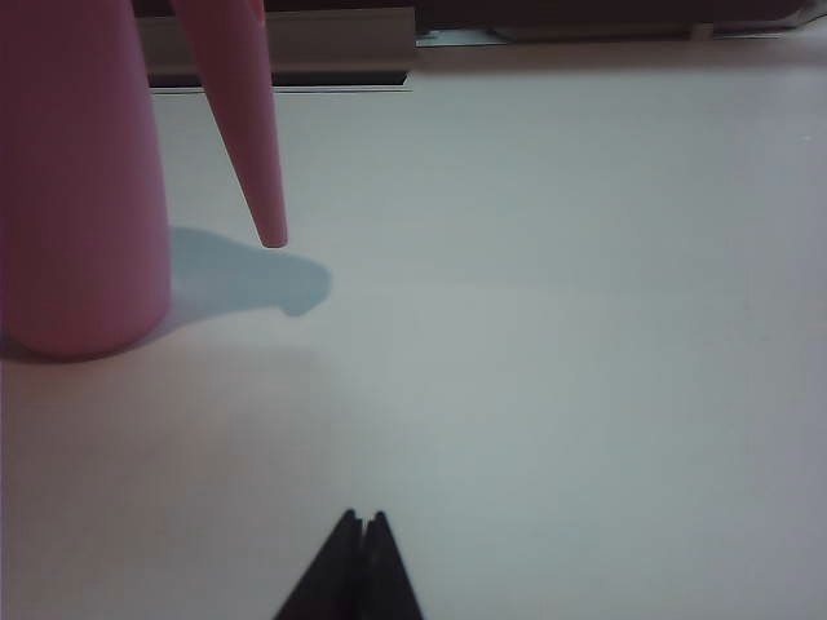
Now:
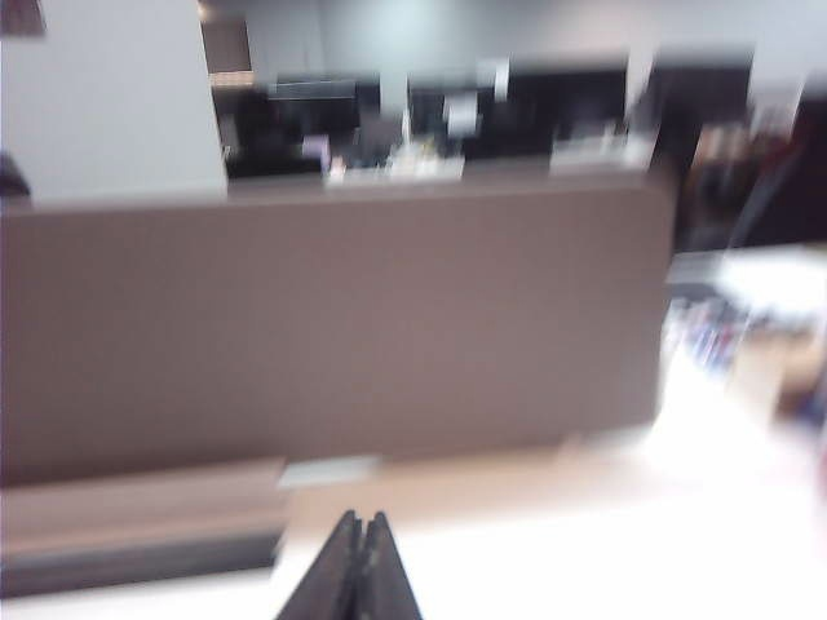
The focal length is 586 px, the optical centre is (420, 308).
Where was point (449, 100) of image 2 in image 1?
out of view
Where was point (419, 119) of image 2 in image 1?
out of view
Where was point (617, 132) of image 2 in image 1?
out of view
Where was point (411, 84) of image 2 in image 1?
out of view
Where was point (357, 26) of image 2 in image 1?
out of view
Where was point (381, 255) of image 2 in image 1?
out of view
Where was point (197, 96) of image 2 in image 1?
out of view
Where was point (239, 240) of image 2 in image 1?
out of view
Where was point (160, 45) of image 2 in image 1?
out of view
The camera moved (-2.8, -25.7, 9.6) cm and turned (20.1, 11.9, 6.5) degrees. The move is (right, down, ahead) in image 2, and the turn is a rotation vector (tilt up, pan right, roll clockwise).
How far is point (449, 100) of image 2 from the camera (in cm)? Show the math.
Match in image 1: out of view, so can't triangulate
Depth ≈ 329.6 cm
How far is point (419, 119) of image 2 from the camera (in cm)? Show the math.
Match in image 1: out of view, so can't triangulate
Depth ≈ 344.0 cm
